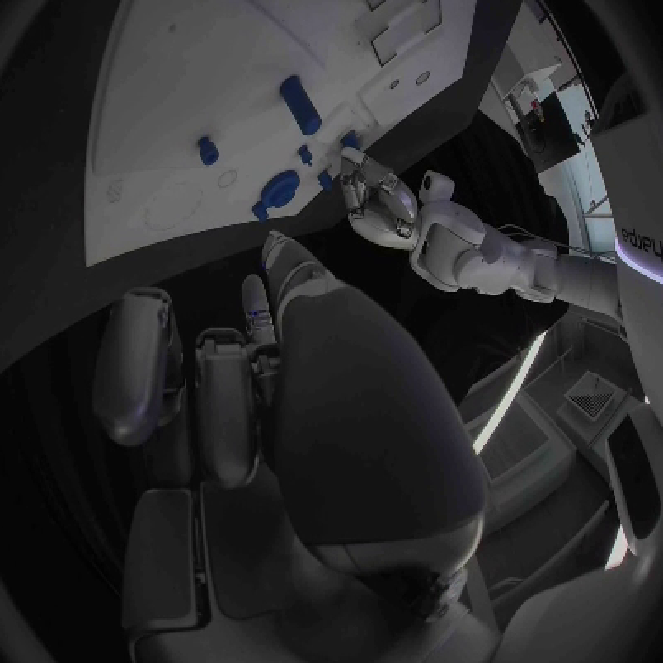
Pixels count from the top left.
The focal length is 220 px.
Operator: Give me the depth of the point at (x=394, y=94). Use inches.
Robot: 8.3 in.
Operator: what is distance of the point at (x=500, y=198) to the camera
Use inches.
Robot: 41.6 in.
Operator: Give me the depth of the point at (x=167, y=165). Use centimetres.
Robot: 11.4 cm.
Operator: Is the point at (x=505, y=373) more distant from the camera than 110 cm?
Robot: Yes.
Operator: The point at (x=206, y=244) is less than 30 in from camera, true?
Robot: Yes.
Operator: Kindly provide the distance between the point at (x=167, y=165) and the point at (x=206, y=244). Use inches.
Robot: 8.3 in.
